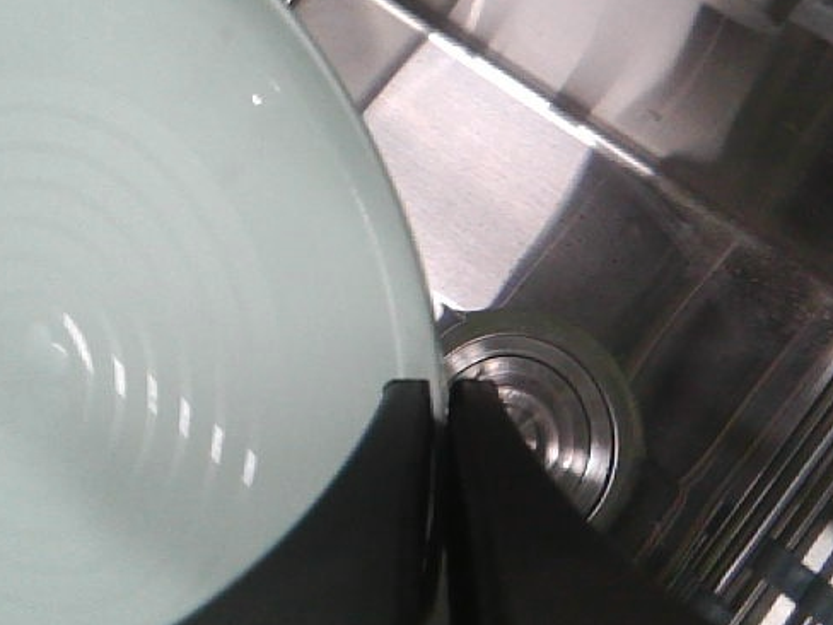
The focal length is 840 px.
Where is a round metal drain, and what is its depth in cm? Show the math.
Location: (564, 390)
Edge pixels: (478, 313), (636, 475)
Size in pixels = √((636 - 478)² + (475 - 313)²) = 226 px
True size ≈ 11.7 cm
Distance = focal length × true size / size in pixels = 840 × 11.7 / 226 = 43.5 cm
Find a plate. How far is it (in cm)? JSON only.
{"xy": [164, 301], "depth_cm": 15.0}
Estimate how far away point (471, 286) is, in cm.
47.0
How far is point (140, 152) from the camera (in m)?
0.150
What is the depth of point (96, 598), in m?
0.151
